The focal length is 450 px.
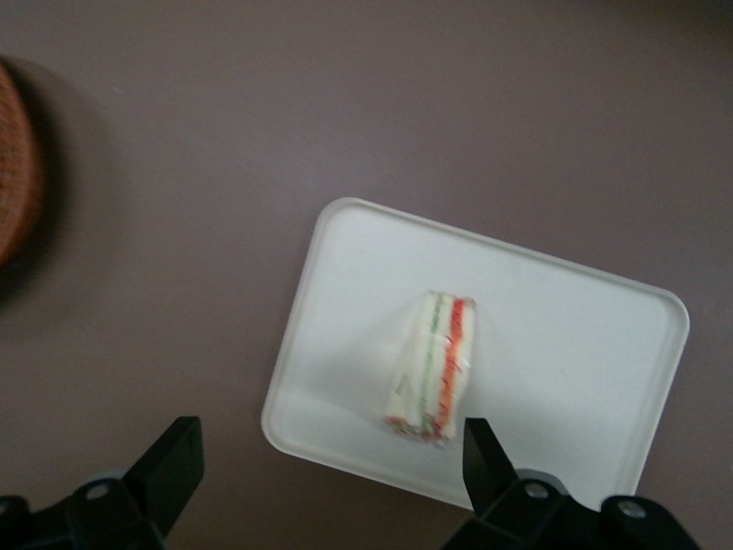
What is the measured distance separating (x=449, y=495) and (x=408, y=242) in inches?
10.26

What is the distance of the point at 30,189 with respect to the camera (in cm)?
40.5

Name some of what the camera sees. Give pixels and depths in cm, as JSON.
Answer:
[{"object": "sandwich", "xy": [433, 367], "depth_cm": 38.1}, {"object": "tray", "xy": [573, 331], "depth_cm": 44.1}]

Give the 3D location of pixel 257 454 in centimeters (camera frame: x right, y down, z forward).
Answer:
(-11.6, 18.0, 45.8)

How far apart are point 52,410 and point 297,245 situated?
31.3 centimetres

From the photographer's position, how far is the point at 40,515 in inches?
4.09

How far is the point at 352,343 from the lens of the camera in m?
0.449

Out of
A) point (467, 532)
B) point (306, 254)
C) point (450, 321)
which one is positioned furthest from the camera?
point (306, 254)

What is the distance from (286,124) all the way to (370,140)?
0.282ft

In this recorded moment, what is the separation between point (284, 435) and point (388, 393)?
115mm

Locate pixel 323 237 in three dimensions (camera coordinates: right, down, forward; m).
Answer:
(-0.046, -0.043, 0.446)

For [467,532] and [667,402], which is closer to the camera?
[467,532]

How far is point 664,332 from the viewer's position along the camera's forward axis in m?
0.438

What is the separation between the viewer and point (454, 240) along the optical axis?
1.452ft

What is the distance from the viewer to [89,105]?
1.481 feet

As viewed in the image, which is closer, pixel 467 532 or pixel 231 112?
pixel 467 532

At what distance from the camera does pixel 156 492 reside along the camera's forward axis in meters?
0.116

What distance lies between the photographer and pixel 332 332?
1.474ft
